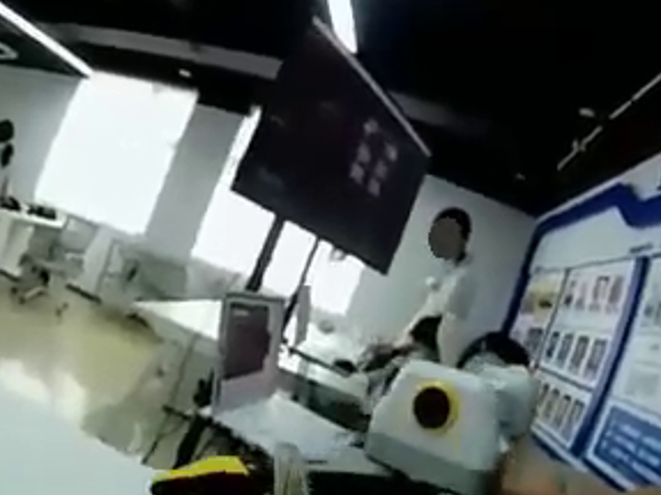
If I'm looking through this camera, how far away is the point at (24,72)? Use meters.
Close to 5.166 m.
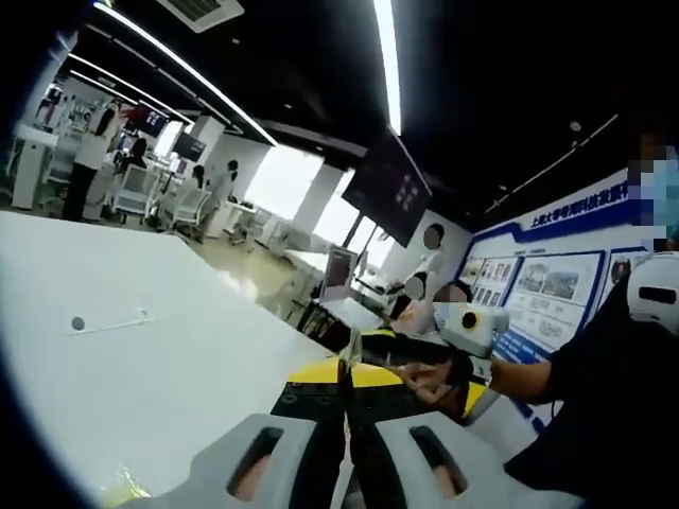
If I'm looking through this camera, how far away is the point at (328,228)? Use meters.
Close to 4.918 m.
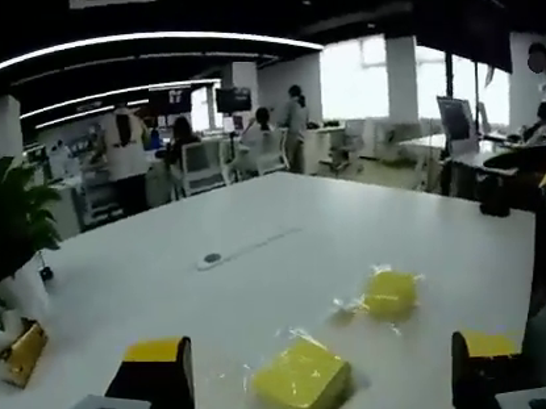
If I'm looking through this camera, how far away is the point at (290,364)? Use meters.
Close to 0.265 m.
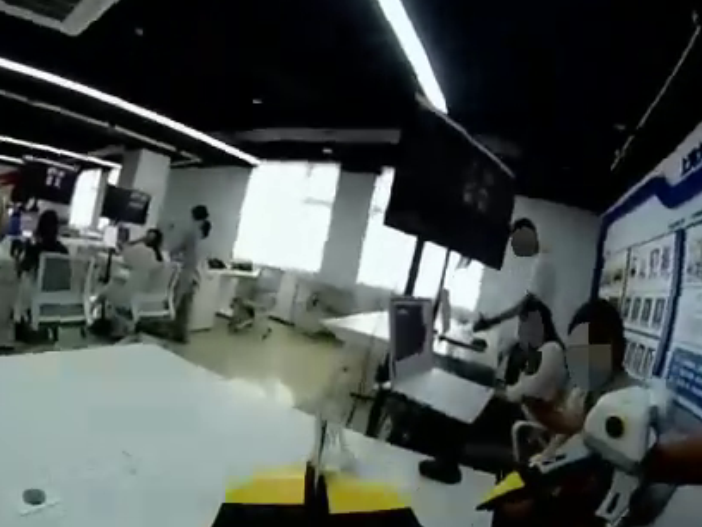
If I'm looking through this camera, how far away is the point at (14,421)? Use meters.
Close to 0.422 m.
